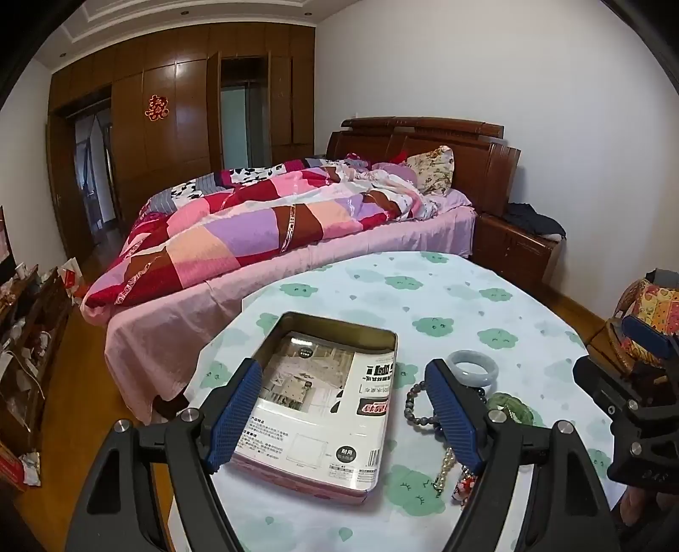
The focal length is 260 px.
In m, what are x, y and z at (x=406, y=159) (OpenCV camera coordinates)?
(0.468, -0.972, 1.692)

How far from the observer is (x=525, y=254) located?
1.19m

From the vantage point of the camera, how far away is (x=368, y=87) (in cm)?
205.6

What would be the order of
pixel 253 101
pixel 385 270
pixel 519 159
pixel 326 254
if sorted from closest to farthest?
1. pixel 385 270
2. pixel 326 254
3. pixel 519 159
4. pixel 253 101

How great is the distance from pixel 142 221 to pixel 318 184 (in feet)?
3.42

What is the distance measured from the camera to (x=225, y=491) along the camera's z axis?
0.17 meters

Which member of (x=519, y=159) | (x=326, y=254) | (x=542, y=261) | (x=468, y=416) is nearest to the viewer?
(x=468, y=416)

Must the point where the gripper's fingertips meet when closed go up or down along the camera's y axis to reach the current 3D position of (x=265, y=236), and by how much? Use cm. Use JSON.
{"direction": "up", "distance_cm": 22.7}

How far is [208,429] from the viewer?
6.5 cm

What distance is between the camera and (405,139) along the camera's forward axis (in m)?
1.81

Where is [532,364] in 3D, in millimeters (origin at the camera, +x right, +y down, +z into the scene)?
(273, 104, 292)

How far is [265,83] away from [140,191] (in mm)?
1942

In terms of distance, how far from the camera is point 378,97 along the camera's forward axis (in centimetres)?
202.6

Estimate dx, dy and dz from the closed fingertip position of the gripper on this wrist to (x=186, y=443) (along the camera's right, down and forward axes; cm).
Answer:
(-4.5, 0.9, -7.4)

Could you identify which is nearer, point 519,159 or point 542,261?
point 542,261

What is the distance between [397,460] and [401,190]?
51.53 inches

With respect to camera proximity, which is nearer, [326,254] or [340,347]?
[340,347]

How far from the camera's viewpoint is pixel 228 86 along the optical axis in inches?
99.73

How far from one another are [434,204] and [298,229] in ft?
2.72

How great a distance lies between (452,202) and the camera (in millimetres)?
1433

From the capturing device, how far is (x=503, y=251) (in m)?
1.30

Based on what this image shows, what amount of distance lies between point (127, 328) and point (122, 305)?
8.1 centimetres

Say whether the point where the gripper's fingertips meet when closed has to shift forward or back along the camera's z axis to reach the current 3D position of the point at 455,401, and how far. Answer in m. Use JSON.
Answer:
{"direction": "back", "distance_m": 0.051}

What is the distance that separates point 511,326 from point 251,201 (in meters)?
1.04

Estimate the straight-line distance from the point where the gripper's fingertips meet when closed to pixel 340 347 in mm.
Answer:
210

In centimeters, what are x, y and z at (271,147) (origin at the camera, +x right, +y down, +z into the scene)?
(-87.5, -178.5, 278.8)

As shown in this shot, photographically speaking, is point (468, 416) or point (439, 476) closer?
point (468, 416)
